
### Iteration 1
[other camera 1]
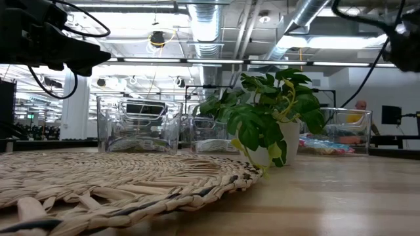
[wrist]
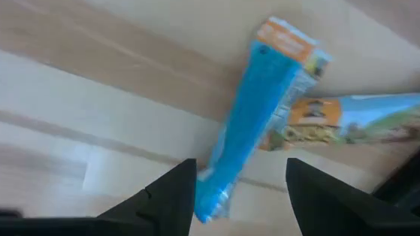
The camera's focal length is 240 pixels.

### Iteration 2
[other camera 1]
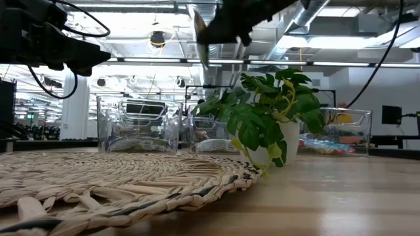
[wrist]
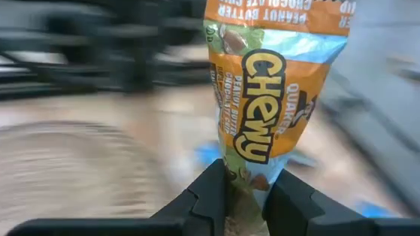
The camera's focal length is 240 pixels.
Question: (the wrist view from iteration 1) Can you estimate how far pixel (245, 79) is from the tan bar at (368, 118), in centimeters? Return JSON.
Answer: {"estimate_cm": 9}

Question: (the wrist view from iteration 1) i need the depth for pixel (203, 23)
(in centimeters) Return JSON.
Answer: {"estimate_cm": 12}

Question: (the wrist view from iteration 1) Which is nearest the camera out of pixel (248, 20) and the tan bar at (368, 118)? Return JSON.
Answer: {"estimate": "pixel (248, 20)"}

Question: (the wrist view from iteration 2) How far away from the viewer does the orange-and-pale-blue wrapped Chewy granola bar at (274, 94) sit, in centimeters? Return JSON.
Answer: {"estimate_cm": 7}

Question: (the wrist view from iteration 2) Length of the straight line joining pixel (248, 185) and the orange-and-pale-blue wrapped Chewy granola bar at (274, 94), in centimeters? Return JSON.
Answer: {"estimate_cm": 3}

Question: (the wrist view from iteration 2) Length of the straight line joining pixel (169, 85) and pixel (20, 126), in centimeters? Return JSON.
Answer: {"estimate_cm": 28}

